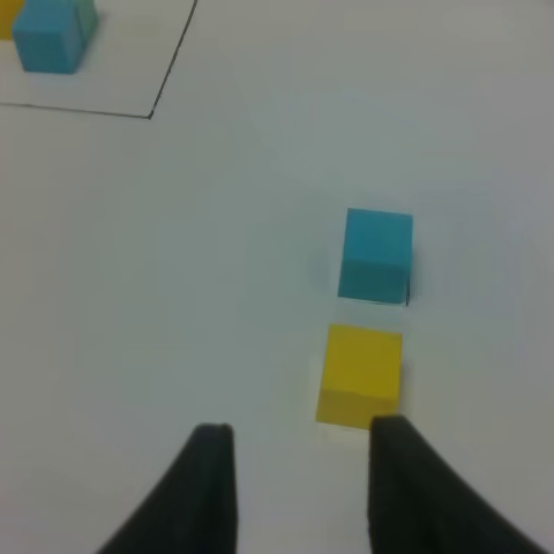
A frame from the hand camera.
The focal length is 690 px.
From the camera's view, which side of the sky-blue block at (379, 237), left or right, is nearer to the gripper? left
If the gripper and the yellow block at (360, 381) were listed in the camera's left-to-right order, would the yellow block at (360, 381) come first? no
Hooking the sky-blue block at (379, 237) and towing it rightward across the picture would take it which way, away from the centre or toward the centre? away from the centre
